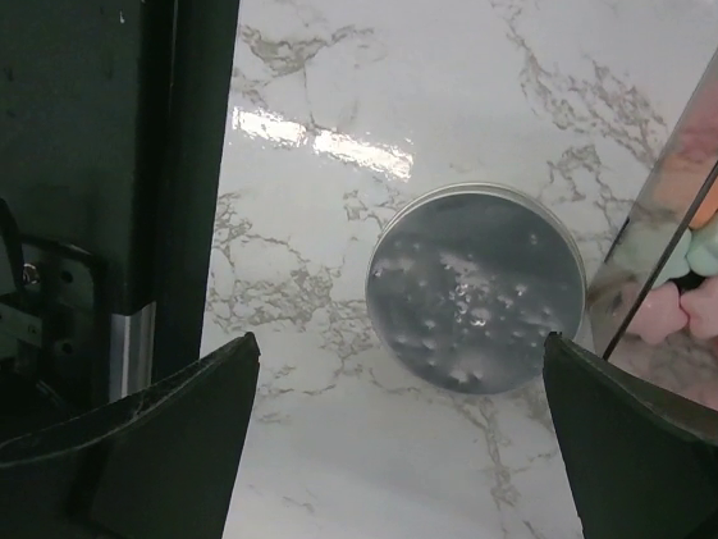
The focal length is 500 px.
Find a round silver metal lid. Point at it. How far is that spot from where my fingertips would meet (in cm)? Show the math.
Where the fingertips would meet: pixel (399, 357), depth ≈ 14.9 cm
Round silver metal lid: pixel (478, 273), depth ≈ 19.1 cm
Forward = object depth − fingertip depth = 19.1 − 14.9 = 4.2 cm
Right of the fingertips ≈ 2.9 cm
Down from the fingertips ≈ -2.6 cm
Distance = √(forward² + right² + down²) = √(4.2² + 2.9² + (-2.6)²) = 5.7 cm
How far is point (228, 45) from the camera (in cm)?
19.5
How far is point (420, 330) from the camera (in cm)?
20.5
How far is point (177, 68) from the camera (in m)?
0.207
